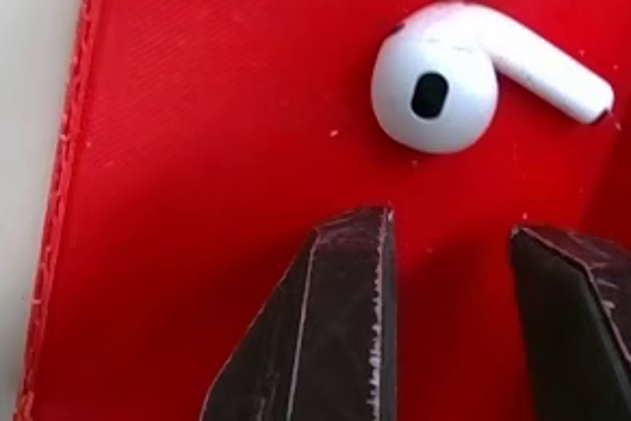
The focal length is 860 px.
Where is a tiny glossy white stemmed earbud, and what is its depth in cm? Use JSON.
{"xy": [436, 70], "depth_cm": 9.2}
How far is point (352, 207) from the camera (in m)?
0.106
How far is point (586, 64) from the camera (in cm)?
10.6
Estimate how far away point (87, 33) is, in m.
0.093
